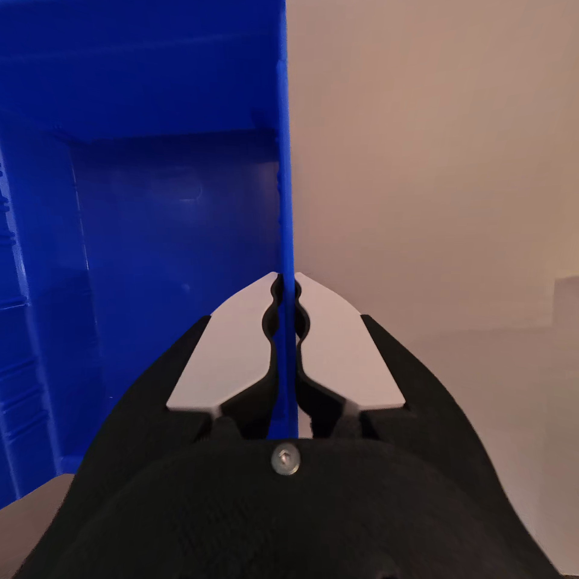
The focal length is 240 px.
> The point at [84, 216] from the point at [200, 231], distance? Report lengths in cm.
10.7
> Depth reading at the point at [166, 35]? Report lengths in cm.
12.2
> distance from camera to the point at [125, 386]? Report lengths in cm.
24.1
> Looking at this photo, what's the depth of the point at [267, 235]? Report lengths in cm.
20.7
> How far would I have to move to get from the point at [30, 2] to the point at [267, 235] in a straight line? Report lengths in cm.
16.1
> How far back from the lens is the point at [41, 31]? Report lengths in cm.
11.9
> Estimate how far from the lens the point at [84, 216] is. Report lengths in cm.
21.7
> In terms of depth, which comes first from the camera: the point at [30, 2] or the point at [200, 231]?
point at [30, 2]
